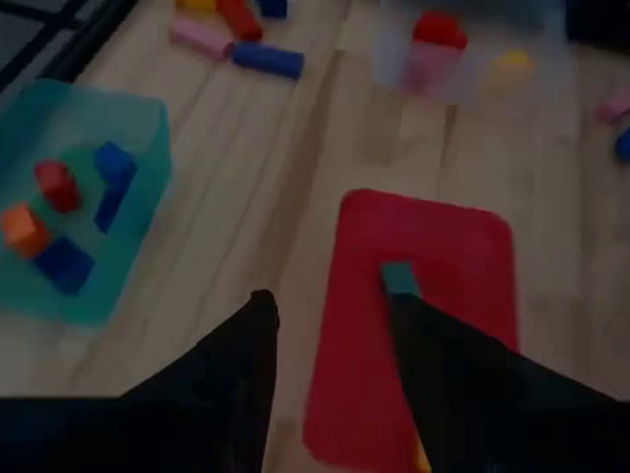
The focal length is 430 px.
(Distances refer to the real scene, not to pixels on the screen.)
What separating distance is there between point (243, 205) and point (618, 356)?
1.080ft

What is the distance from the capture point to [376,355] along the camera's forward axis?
32.2cm

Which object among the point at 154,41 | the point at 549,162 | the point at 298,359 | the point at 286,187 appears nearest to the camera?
the point at 298,359

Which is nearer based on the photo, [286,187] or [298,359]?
[298,359]

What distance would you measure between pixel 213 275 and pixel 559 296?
289 millimetres

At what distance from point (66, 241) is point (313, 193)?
20.7cm

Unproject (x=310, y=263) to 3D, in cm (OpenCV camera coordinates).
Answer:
(-0.4, 2.3, 35.6)

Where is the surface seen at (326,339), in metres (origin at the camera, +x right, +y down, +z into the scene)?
(0.008, 0.079, 0.325)

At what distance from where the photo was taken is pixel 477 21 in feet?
1.702

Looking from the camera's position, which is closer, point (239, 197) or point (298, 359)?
point (298, 359)

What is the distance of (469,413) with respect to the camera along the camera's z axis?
6.9 cm

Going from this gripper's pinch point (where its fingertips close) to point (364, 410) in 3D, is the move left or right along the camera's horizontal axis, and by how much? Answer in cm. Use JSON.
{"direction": "right", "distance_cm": 2.9}

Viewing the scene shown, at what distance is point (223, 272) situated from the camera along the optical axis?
345mm

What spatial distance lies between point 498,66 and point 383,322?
284 mm

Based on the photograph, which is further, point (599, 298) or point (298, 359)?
point (599, 298)

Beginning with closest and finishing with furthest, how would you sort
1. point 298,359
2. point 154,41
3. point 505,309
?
point 505,309 → point 298,359 → point 154,41

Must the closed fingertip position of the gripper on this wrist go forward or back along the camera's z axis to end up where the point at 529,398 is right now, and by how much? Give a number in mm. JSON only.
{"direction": "back", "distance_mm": 51}

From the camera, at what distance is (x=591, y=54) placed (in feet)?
1.720

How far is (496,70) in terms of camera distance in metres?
0.431

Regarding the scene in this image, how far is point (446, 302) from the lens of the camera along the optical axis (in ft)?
1.139

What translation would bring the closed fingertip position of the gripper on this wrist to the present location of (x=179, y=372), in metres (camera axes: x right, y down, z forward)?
(-0.027, 0.000, -0.046)

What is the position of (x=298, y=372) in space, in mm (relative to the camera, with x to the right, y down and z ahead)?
(-12, 100, 312)

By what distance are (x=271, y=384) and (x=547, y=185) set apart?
1.339 ft

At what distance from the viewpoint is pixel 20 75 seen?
5.209 feet

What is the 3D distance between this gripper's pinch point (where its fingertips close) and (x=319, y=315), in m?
0.229

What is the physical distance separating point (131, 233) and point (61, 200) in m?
0.078

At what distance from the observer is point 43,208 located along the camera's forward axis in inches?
14.08
